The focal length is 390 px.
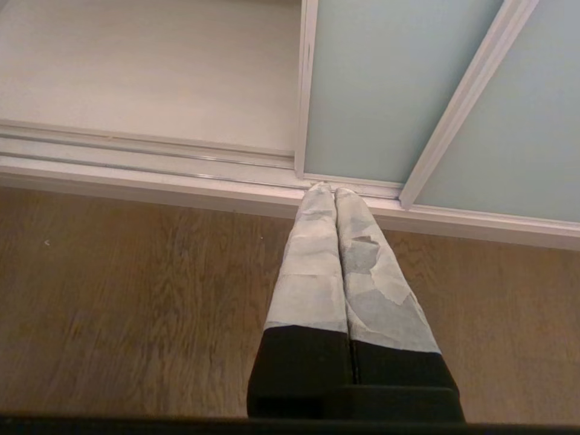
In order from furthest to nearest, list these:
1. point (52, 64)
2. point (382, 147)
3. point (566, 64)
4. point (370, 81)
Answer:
1. point (52, 64)
2. point (382, 147)
3. point (370, 81)
4. point (566, 64)

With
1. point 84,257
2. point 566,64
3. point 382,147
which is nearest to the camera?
point 566,64

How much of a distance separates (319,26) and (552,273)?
2.132 feet

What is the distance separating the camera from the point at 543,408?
2.102 feet

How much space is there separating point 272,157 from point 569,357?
2.119 feet

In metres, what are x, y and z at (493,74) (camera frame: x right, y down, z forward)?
(0.229, -0.162, 0.434)

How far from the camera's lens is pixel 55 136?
0.76 m

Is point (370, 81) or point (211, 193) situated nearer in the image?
point (370, 81)

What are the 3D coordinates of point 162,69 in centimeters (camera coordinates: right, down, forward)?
(-26.9, -31.4, 82.8)

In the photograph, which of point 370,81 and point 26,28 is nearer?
point 370,81

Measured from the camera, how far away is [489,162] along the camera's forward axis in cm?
57.3

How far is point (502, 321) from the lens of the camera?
0.70 metres

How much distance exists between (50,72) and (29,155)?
19.9cm

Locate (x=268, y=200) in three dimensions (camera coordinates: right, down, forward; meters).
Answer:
(-0.040, -0.032, 0.734)

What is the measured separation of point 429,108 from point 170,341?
0.56m

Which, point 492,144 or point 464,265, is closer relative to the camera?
point 492,144

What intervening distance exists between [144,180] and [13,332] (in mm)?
338

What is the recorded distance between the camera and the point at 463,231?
752mm

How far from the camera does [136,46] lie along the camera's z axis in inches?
33.63

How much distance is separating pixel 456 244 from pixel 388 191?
7.15 inches

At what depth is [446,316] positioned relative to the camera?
2.301 ft

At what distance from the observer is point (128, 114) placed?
77.7 cm

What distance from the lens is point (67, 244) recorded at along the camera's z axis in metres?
0.74
